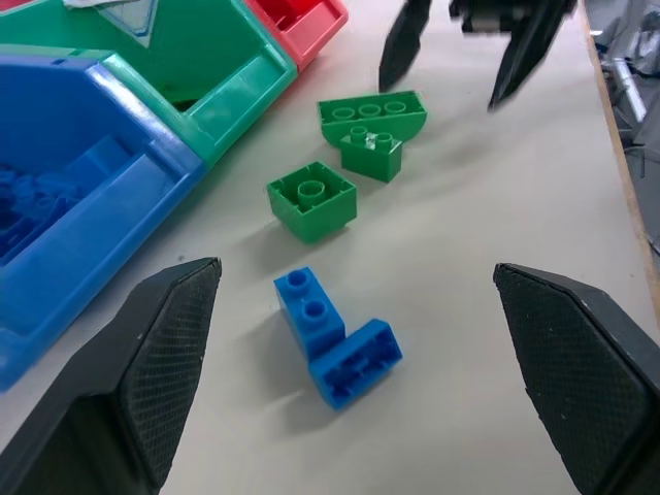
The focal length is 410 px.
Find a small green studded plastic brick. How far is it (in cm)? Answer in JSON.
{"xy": [315, 201], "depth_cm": 19.1}
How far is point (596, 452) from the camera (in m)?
0.066
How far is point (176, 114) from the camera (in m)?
0.197
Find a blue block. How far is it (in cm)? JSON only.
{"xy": [358, 361], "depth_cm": 13.9}
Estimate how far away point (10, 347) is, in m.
0.134
